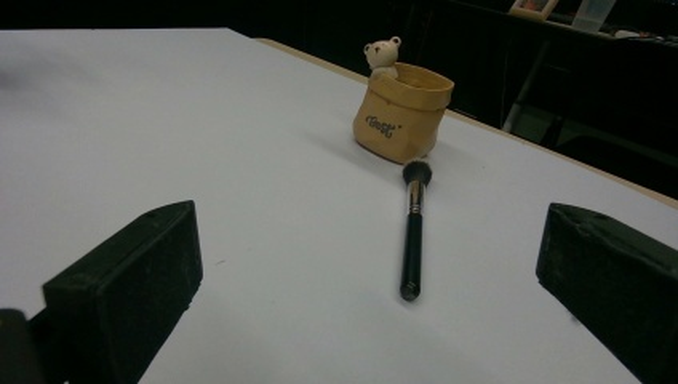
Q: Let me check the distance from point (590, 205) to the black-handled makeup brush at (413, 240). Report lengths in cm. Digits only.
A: 21.9
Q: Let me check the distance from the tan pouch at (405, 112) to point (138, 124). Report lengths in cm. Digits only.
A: 24.7
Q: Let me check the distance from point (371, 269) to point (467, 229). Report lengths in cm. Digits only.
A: 9.6
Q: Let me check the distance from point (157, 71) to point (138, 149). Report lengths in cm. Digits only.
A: 20.8
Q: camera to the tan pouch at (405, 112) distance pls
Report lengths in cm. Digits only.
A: 30.9
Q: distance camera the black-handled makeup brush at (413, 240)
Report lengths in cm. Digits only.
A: 23.0
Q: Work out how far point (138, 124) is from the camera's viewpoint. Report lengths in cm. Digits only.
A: 32.4
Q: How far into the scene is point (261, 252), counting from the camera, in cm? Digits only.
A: 21.7
